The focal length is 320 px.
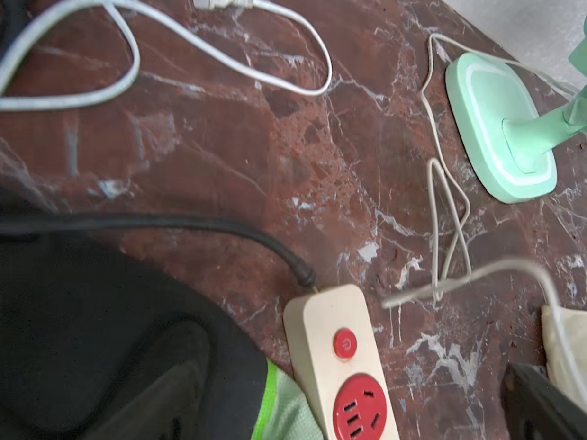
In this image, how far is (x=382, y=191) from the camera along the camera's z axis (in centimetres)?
27.3

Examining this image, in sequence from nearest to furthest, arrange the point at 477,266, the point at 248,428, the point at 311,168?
the point at 248,428, the point at 311,168, the point at 477,266

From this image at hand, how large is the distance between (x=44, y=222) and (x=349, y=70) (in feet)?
0.827

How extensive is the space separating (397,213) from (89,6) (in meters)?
0.253

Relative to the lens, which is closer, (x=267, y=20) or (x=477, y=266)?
(x=267, y=20)

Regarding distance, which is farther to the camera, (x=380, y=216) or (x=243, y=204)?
(x=380, y=216)

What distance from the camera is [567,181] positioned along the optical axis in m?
0.453

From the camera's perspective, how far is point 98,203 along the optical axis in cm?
18.7

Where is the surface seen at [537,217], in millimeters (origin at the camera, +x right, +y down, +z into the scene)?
(328, -2, 380)

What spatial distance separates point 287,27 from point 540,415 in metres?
0.296

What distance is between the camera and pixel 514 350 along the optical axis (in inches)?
11.65

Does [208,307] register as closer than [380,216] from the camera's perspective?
Yes

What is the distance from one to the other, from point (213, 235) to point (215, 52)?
0.121 meters

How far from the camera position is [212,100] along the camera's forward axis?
0.752 feet

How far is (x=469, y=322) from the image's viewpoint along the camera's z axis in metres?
0.279

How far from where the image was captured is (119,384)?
6.32 inches

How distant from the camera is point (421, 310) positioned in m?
0.258

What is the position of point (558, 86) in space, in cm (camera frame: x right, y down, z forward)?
(52.8, -25.0, 54.3)

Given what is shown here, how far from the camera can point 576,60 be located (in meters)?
0.289

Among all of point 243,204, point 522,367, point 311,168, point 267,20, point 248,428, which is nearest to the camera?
point 522,367

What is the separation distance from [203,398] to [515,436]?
0.139 m

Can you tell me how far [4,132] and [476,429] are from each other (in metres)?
0.361

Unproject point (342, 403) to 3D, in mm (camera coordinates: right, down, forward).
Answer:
(28, 94, 180)
